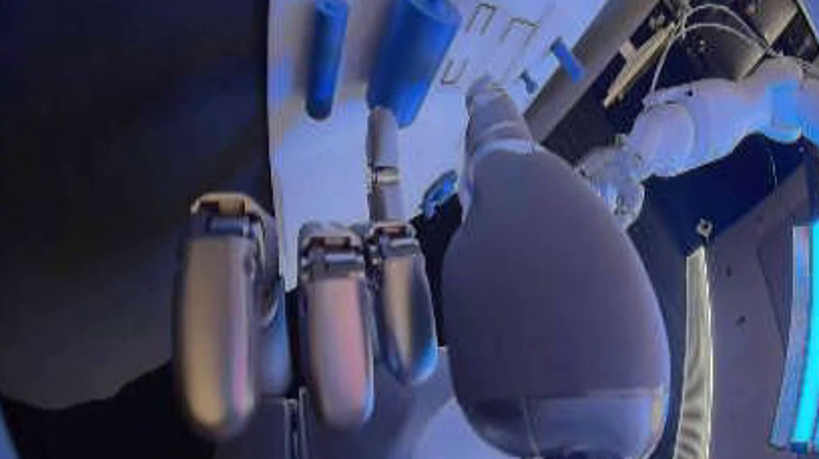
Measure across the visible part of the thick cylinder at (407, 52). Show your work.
True size: about 3.5 cm
Endpoints: (378, 38), (440, 68)
Apparent size = sqrt((440 - 378)^2 + (68 - 38)^2) = 69 px
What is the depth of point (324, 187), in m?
0.207
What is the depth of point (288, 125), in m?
0.136
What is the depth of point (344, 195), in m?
0.240
